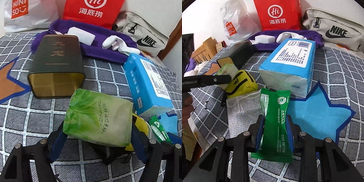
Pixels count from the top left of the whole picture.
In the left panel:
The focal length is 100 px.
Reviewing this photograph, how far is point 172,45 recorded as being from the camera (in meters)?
0.472

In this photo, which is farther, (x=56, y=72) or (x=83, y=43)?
(x=83, y=43)

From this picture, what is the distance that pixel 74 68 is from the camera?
0.401ft

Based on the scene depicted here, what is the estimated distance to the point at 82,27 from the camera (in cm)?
33.3

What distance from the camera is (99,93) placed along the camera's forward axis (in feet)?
0.355

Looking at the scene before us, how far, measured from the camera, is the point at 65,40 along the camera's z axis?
16.0cm

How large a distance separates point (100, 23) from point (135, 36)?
0.576ft

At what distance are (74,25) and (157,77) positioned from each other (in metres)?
0.351

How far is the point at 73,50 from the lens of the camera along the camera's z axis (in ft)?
0.476

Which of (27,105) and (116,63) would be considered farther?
(116,63)

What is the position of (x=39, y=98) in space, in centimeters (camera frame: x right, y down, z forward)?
(-8.8, 1.2, 14.7)

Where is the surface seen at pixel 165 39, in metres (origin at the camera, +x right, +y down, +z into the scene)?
(0.437, -0.322, 0.389)

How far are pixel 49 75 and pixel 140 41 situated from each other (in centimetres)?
46.4

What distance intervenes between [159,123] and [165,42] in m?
0.538

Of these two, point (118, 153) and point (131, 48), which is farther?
point (131, 48)

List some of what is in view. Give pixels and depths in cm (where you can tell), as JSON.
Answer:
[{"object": "white plastic bag", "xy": [27, 9]}, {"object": "green tissue packet", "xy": [99, 118], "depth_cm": 9.2}, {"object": "red paper bag", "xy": [95, 6]}, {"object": "blue tissue pack", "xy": [147, 85], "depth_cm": 16.4}, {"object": "grey checked sheet", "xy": [108, 76], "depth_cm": 22.6}, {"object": "purple cloth", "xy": [99, 51], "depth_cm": 22.6}]

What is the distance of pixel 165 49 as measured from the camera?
1.746 ft

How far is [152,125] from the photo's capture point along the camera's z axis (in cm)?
16.3
